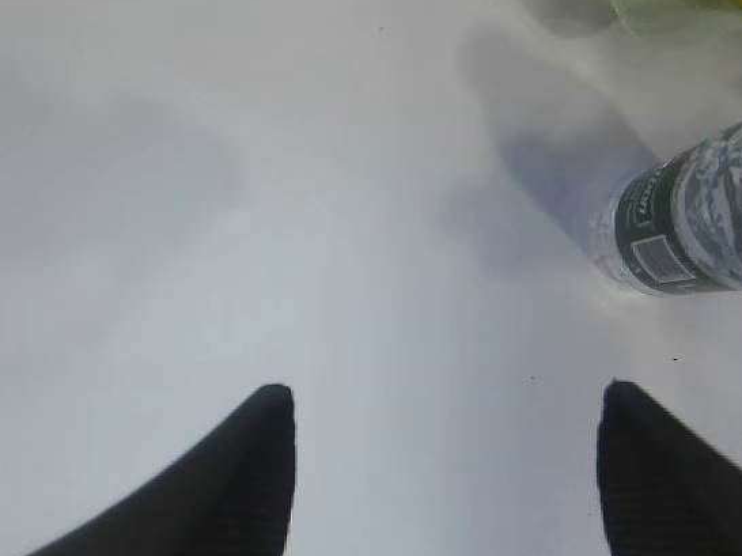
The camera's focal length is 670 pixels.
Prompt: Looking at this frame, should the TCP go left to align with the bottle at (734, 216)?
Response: No.

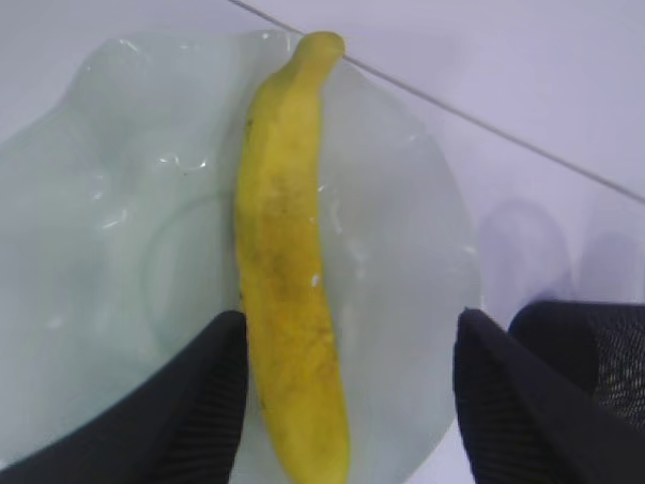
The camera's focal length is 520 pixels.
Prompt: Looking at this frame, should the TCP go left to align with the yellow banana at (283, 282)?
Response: Yes.

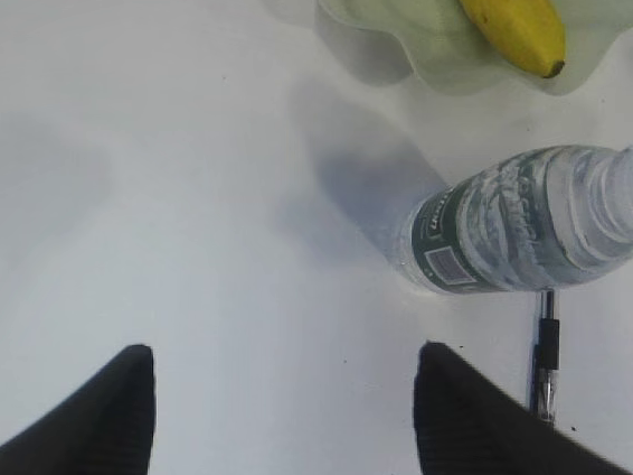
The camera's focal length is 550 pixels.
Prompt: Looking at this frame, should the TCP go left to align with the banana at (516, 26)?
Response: No.

